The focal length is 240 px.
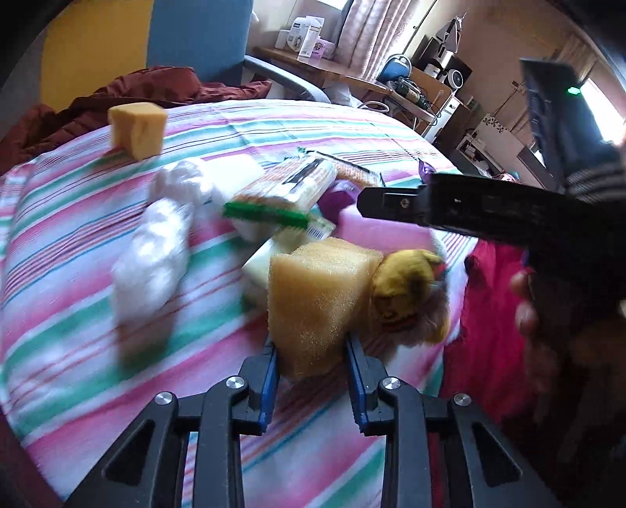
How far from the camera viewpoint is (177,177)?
0.479 ft

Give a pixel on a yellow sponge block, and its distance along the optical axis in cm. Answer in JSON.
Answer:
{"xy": [319, 301], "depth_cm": 9.1}

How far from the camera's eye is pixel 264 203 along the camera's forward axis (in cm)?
14.7

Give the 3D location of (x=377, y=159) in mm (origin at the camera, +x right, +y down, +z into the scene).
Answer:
(105, -183, 345)

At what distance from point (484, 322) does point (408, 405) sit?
200 mm

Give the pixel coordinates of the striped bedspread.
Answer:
[78,219]

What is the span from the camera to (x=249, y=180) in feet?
0.633

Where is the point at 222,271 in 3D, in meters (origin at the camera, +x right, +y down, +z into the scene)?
(-0.062, -0.002, 0.159)

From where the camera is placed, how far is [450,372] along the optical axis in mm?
160

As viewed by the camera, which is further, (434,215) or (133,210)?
(133,210)

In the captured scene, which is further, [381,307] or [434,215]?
[381,307]

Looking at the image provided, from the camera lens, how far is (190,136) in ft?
0.756

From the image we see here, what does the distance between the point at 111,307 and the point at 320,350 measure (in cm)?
13.5

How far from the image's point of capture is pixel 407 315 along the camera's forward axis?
4.73 inches

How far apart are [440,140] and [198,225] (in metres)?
2.694

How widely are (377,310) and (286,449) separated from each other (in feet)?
0.310

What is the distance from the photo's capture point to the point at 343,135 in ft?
1.169

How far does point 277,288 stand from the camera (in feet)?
0.310

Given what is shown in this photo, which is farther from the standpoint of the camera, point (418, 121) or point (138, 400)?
point (418, 121)
